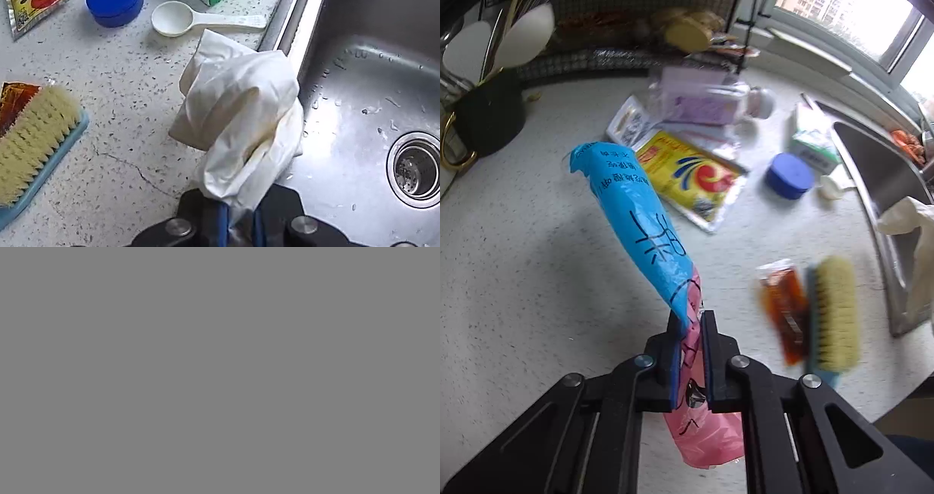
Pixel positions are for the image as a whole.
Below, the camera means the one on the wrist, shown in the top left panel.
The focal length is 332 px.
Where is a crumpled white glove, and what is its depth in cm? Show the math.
Pixel: (244, 114)
Opposite edges: (215, 199), (258, 51)
Span in the image = √((258 − 215)² + (199 − 51)²) = 154 px
Actual span ≈ 4.9 cm
Distance from the camera = focal length × actual span ÷ span in the image = 332 × 4.9 ÷ 154 = 10.6 cm
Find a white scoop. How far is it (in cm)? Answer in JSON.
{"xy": [175, 19], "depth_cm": 23.5}
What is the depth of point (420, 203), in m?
0.35
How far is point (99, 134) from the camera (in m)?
0.20
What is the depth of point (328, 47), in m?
0.42
